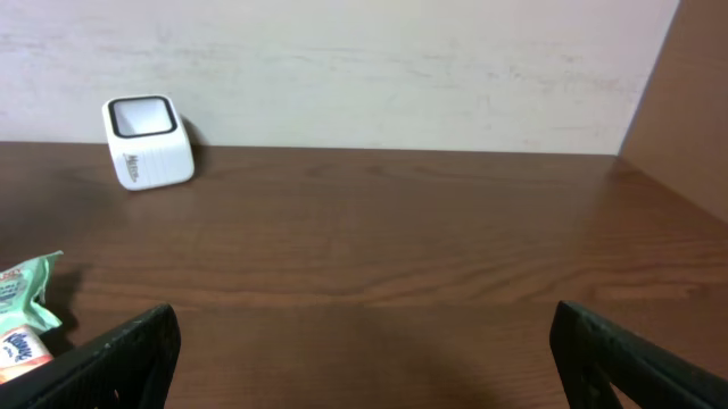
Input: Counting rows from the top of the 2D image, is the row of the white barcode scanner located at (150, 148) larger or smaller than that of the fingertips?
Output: smaller
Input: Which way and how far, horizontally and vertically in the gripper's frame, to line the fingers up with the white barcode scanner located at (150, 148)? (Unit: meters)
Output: left 0.253 and down 0.051
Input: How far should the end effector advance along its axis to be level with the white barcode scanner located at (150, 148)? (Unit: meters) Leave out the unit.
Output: 0.351
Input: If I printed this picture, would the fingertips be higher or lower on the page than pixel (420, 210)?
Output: lower
